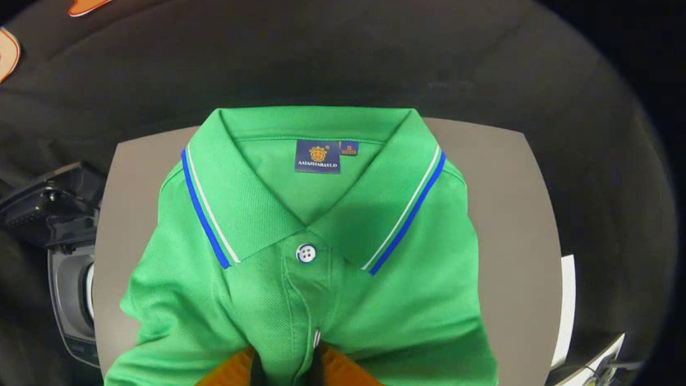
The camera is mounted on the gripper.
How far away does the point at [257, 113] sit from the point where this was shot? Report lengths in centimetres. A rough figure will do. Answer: 18 cm
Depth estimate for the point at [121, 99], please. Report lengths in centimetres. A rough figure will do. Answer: 45 cm
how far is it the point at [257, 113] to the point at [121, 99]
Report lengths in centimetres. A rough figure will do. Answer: 58 cm
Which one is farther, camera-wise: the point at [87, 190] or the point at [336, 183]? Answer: The point at [87, 190]
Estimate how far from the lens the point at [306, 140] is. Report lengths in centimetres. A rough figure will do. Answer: 18 cm
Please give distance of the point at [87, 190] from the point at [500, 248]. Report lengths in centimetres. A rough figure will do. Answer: 45 cm
